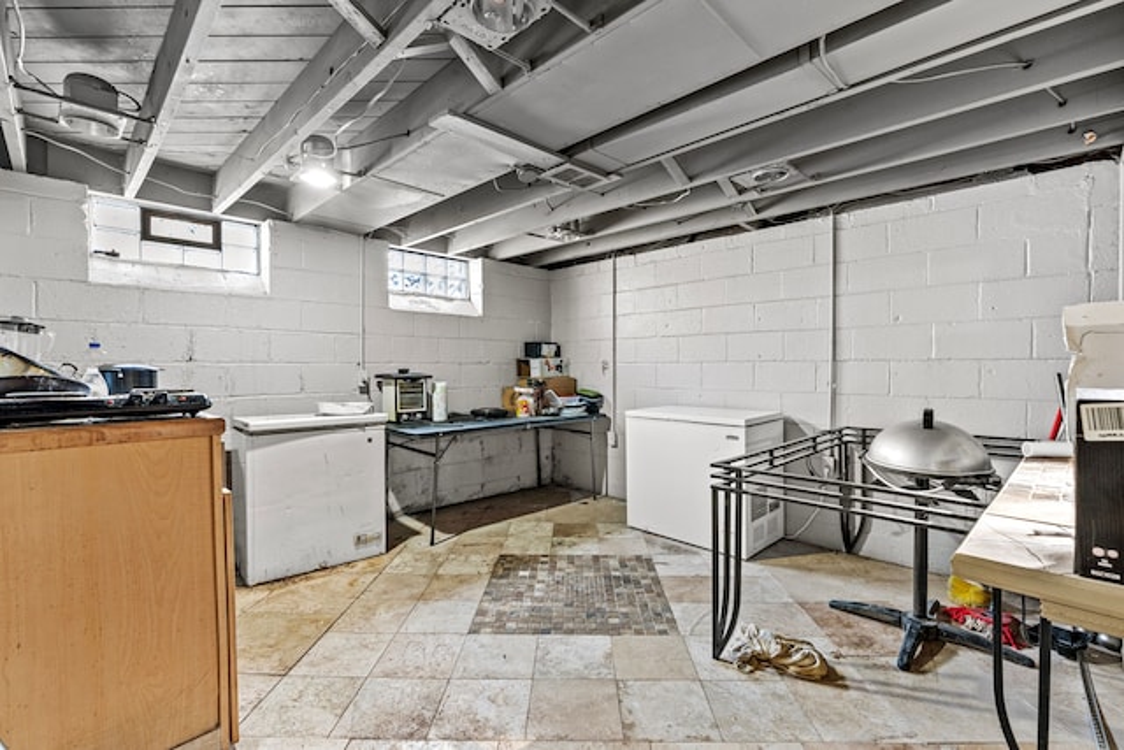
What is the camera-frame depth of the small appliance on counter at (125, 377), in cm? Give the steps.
Edge pixels: (99, 373), (159, 371)
Actual span across the line of sight ≈ 26.4 cm
Span in pixels = √((159 − 99)² + (373 − 371)²) = 60 px
Focal length ≈ 510 px
Depth = focal length × actual span / span in pixels = 510 × 26.4 / 60 = 224.4 cm
